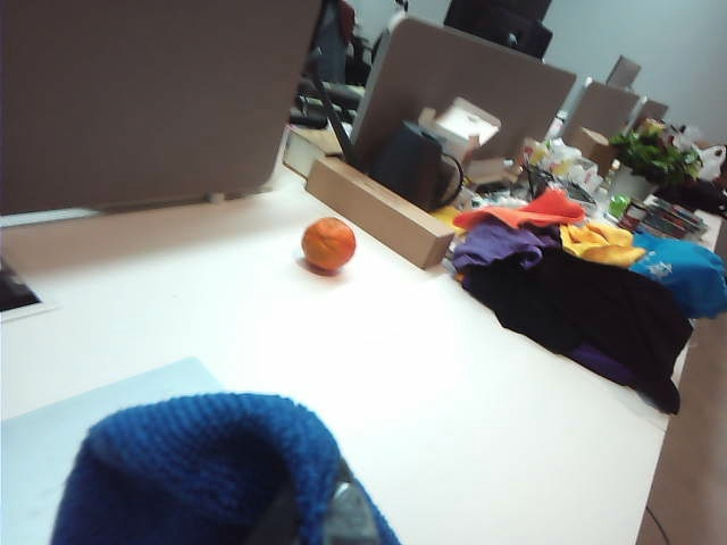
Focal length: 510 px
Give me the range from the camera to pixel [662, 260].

About 104.8 centimetres.

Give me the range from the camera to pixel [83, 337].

About 50.3 centimetres.

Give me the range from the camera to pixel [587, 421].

About 66.3 centimetres.

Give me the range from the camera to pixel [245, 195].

About 91.6 centimetres.

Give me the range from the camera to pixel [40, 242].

About 60.9 centimetres.

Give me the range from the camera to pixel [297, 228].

About 87.3 centimetres.

